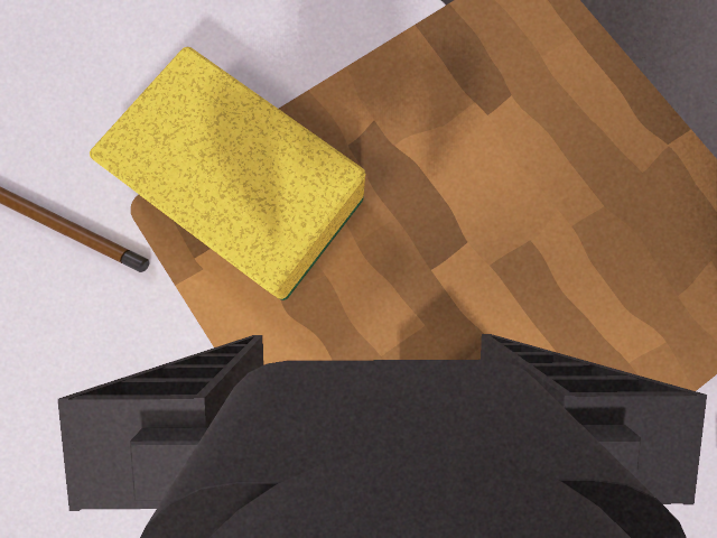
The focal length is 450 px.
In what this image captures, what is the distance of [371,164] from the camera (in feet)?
0.84

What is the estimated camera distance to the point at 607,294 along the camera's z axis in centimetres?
24.7

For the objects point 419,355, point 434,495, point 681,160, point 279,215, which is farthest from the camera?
point 681,160

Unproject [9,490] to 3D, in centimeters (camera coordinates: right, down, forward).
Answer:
(-17.3, 11.0, 22.5)

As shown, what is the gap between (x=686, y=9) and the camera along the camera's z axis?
1.657 feet

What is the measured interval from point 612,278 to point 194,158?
22.7 centimetres

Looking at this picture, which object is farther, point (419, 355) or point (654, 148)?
point (654, 148)

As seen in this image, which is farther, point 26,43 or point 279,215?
point 26,43

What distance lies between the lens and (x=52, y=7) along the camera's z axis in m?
0.27

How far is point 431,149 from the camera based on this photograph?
26.0 centimetres

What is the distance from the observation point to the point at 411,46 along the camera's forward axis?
271 millimetres

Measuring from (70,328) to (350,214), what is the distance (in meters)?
0.16

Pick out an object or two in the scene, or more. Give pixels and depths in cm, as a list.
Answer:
- sponge (233, 172): 21.5 cm
- pen (73, 231): 24.0 cm

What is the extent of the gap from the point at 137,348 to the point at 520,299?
0.21m

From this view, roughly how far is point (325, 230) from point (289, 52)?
12.5cm

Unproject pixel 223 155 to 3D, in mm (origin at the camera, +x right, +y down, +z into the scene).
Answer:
(-64, -54, 216)

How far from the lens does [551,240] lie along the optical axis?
0.25 meters

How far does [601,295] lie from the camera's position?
247mm
